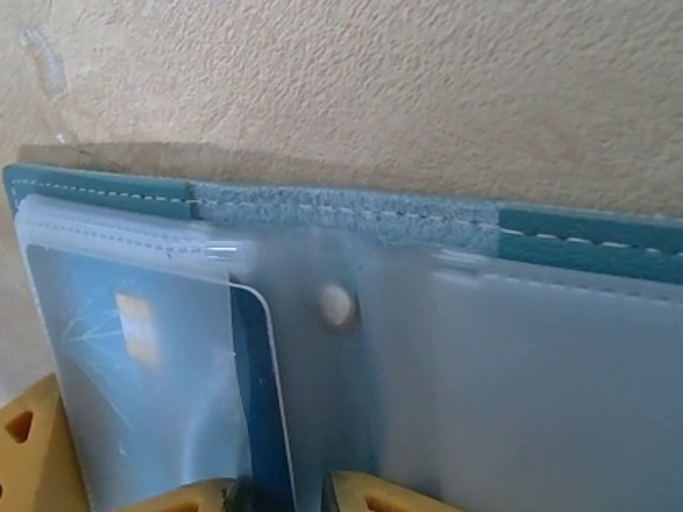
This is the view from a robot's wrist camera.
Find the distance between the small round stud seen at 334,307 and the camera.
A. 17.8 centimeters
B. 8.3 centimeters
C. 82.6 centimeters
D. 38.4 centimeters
B. 8.3 centimeters
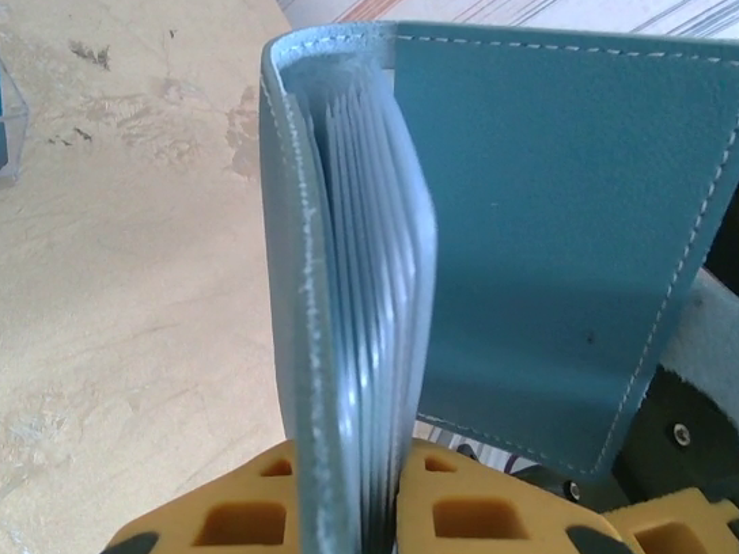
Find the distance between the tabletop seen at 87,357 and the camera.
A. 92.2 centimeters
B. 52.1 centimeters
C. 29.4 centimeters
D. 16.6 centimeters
C. 29.4 centimeters
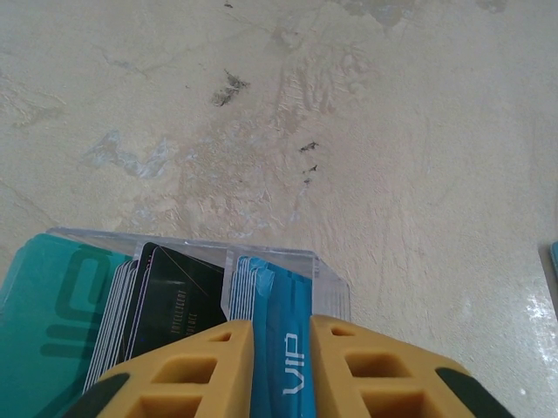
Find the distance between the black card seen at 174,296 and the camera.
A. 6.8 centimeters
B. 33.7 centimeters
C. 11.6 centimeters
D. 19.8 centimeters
C. 11.6 centimeters
